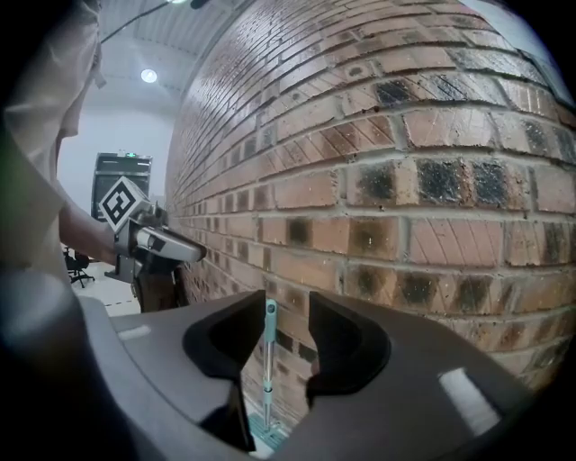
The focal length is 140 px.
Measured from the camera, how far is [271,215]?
0.244 metres

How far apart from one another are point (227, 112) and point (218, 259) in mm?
510

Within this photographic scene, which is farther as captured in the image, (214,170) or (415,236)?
(214,170)

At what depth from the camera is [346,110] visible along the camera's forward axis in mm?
145

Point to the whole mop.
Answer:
(267, 360)

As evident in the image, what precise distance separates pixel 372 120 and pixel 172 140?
3.806 m

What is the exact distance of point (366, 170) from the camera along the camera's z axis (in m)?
0.141

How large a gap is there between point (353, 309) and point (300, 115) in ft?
0.872

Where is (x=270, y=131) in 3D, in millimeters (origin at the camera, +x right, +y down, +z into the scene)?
(-36, -188, 237)

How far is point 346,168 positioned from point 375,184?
0.137 ft

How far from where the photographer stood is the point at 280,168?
0.225m

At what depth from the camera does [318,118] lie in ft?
0.567

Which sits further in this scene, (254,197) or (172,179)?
(172,179)

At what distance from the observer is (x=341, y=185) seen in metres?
0.162

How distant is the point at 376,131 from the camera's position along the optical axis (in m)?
0.127

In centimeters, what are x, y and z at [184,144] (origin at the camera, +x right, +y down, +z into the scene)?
(-90.2, -70.9, 91.0)

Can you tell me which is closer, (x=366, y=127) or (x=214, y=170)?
(x=366, y=127)

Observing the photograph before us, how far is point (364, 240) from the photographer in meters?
0.148
